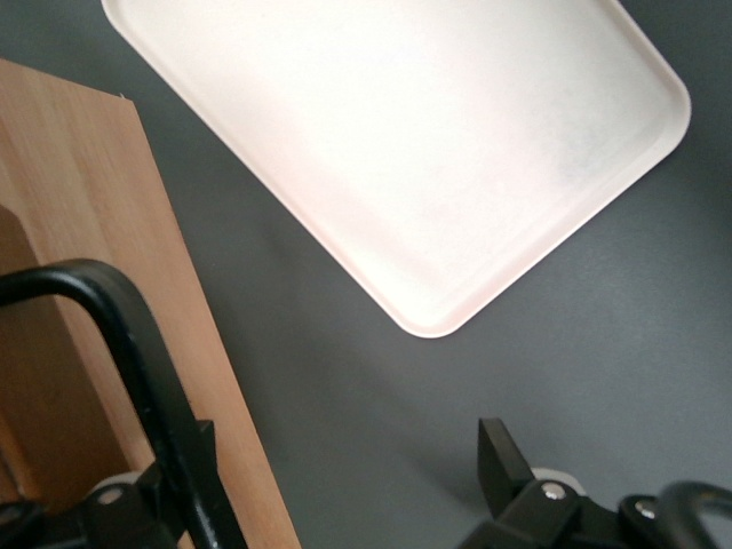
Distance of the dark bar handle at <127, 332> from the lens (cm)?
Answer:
9.9
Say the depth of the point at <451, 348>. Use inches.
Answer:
14.9
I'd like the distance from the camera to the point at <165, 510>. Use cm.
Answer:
11.0
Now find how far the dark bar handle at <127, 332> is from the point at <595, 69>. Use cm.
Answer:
35.0
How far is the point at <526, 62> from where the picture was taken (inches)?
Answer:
12.7
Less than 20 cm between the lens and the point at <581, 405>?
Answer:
No
